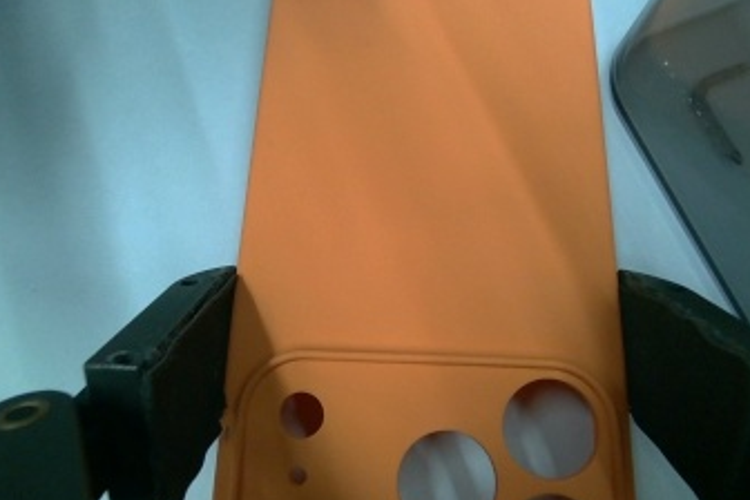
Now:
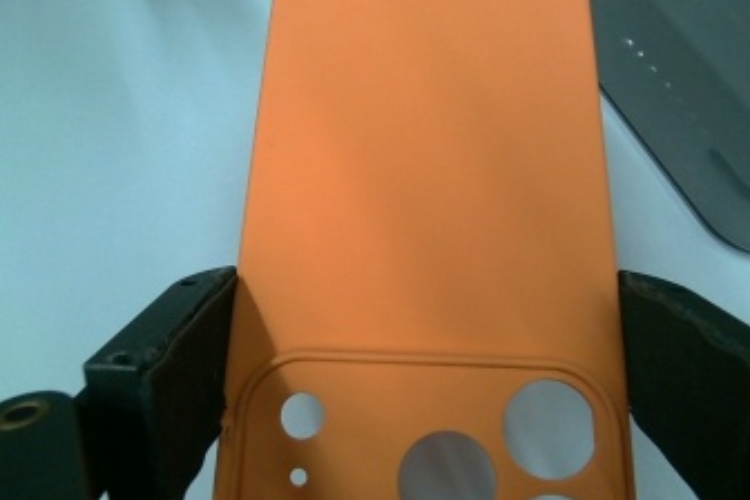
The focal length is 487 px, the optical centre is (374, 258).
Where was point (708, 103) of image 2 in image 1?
out of view
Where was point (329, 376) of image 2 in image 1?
moved
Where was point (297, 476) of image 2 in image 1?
moved
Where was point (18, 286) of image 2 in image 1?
out of view
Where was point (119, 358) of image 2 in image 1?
on the gripper
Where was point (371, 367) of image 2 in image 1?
moved
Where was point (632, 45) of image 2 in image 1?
out of view
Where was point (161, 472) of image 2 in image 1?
on the gripper
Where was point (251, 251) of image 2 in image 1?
moved
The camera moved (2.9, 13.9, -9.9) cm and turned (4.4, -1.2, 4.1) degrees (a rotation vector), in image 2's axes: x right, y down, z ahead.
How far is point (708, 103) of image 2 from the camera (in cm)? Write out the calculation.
In image 1: out of view, so can't triangulate
Estimated depth ≈ 17.2 cm
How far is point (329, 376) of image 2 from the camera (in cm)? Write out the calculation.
In image 1: it moved, so can't triangulate
Estimated depth ≈ 7.9 cm
